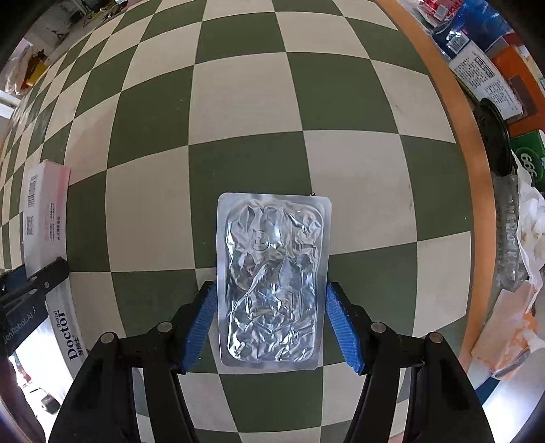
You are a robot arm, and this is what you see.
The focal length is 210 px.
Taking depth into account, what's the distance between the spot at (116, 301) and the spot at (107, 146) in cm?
13.2 centimetres.
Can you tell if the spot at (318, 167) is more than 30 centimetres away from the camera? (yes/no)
No.
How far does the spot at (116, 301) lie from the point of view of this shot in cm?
13.1 centimetres.
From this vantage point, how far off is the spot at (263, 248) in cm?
12.3 centimetres.
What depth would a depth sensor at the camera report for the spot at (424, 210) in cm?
12.9 centimetres.
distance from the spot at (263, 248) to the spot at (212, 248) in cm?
3.4 centimetres.
